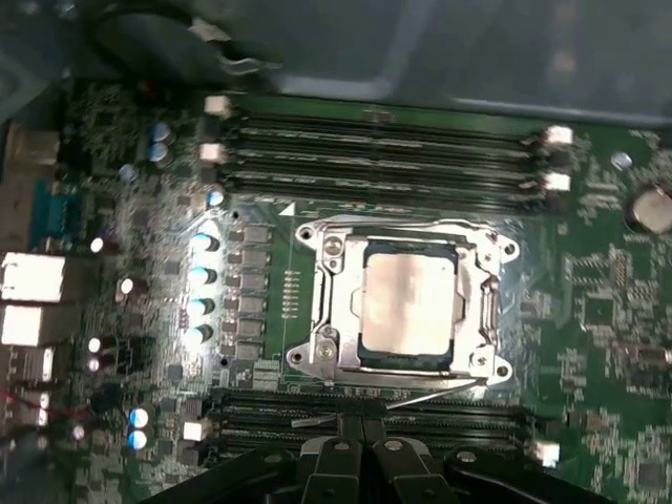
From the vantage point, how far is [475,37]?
141 mm

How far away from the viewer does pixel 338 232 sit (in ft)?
0.62

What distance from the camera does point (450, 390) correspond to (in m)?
0.19

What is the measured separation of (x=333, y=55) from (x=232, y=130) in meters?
0.05

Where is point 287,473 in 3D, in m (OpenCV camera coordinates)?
(-0.012, 0.055, 0.105)

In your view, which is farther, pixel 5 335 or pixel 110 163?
pixel 110 163

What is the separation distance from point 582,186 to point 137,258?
0.21m

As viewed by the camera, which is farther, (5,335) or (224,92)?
(224,92)

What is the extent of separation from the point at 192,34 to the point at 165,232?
0.276ft

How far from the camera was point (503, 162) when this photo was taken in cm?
19.3

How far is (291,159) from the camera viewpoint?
19.0cm

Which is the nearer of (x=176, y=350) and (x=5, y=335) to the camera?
(x=5, y=335)

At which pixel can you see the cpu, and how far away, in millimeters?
[407,306], 184 millimeters

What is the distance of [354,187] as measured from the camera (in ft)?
0.63

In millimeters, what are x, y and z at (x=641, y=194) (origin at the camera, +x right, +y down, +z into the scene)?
(144, -30, 194)

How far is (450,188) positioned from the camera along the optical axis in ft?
0.64

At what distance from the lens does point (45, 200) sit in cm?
17.9

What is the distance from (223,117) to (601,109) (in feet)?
0.56
